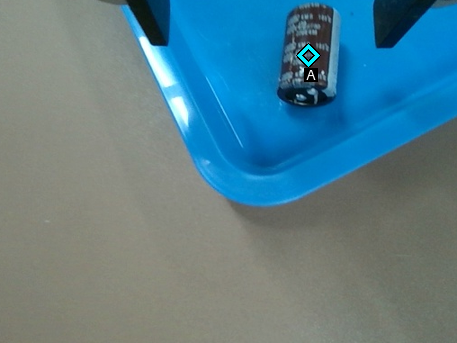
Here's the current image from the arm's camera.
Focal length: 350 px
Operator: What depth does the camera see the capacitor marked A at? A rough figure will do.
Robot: It's 169 millimeters away.
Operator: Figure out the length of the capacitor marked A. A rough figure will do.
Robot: That's around 52 millimeters.
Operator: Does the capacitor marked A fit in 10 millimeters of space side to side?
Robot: No.
